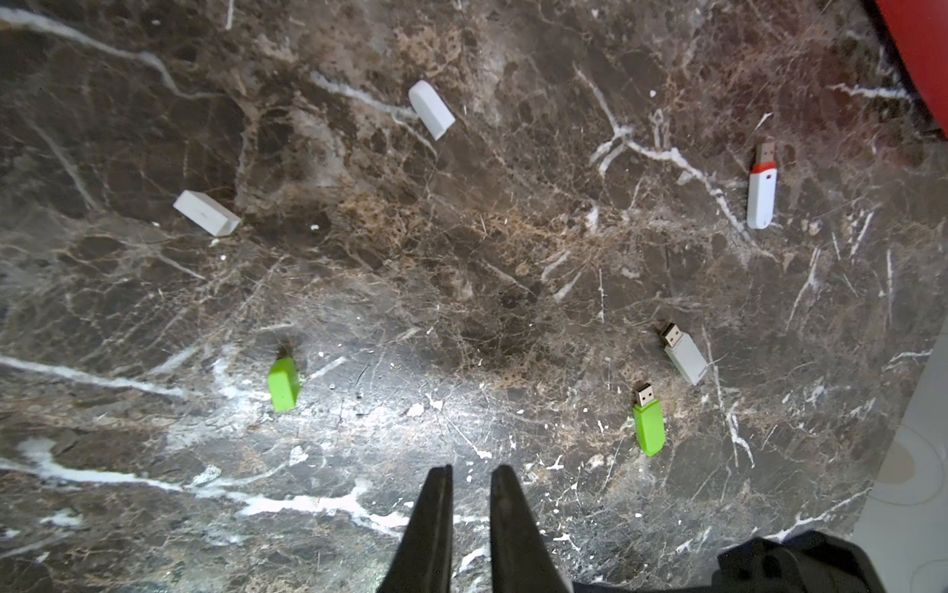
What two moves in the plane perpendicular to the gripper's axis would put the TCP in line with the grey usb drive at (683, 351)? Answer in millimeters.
right 155 millimeters, then down 53 millimeters
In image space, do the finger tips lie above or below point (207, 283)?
below
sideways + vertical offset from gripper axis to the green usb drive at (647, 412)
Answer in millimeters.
right 128 millimeters, then down 91 millimeters
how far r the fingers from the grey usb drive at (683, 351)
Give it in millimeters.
212 millimeters
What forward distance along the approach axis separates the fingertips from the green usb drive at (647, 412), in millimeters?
116 millimeters
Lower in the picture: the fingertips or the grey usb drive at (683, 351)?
the fingertips
